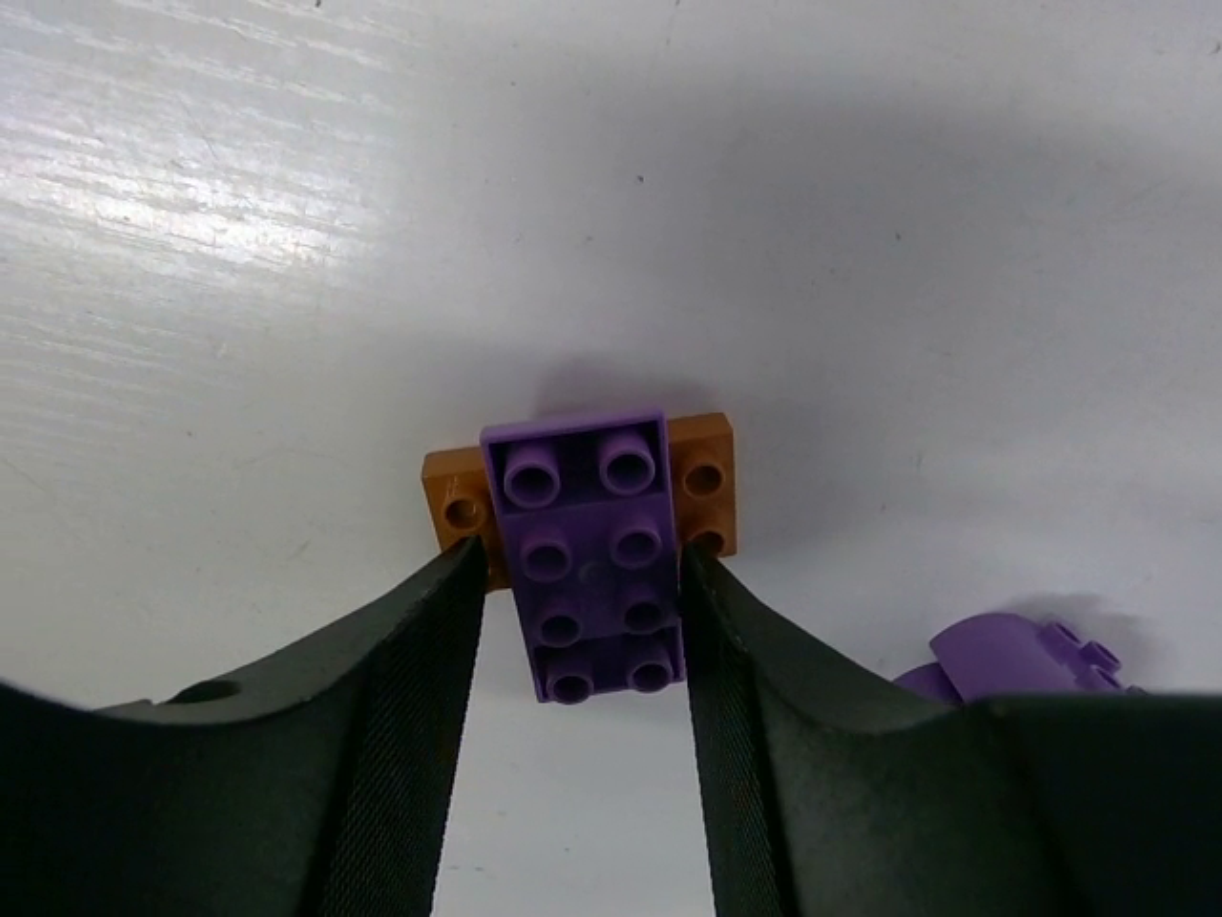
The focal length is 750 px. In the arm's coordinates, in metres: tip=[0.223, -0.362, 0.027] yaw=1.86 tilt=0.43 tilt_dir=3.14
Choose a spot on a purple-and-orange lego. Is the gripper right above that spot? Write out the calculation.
Purple-and-orange lego: pixel (583, 505)
Going straight down, the gripper lands at: (578, 552)
Error right in the image ≈ 0.001 m
Error up in the image ≈ 0.016 m
Image right, in the arm's axes = (cos(yaw), sin(yaw)) = (cos(1.86), sin(1.86)) = (-0.285, 0.958)
Image up, in the arm's axes = (-sin(yaw), cos(yaw)) = (-0.958, -0.285)
Move = error right × image right + error up × image up = 0.001 × (-0.285, 0.958) + 0.016 × (-0.958, -0.285) = (-0.016, -0.004) m
Target = tip + move = (0.223, -0.362) + (-0.016, -0.004) = (0.207, -0.366) m
Length of the move = √((-0.016)² + (-0.004)²) = 0.016 m
Lined up (within 0.02 m)? 0.016 < 0.02, so yes
